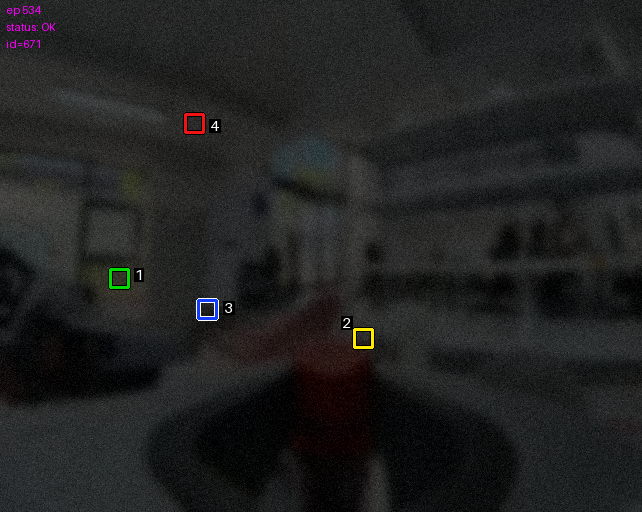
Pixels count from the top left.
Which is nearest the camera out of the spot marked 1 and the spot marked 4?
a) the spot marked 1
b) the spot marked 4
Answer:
b
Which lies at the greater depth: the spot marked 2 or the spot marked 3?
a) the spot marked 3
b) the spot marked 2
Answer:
a
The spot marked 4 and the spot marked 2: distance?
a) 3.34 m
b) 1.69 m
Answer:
a
